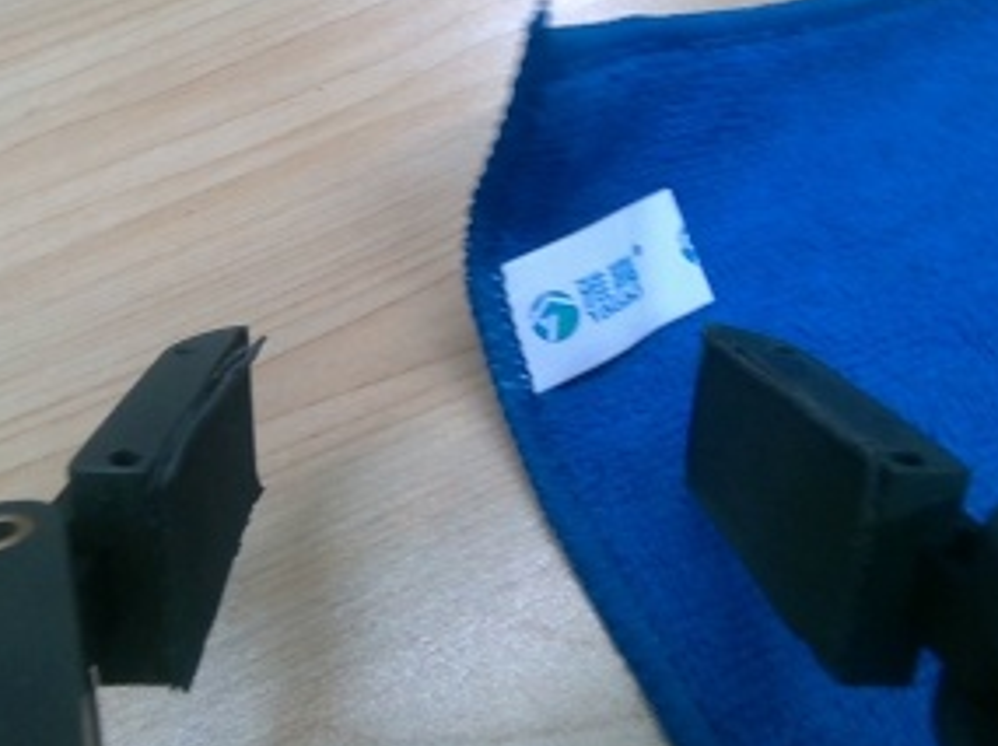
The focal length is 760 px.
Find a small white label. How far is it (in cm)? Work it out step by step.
Position in the image: (611, 281)
Endpoints: (574, 231), (629, 348)
Size in the image = sqrt((629 - 574)^2 + (348 - 231)^2) = 129 px
Physical size ≈ 2.3 cm
Distance = focal length * physical size / size in the image = 760 * 2.3 / 129 = 13.6 cm
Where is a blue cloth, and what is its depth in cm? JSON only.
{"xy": [880, 127], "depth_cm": 14.6}
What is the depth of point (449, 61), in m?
0.17
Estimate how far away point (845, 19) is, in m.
0.16
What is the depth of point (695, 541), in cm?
10.1
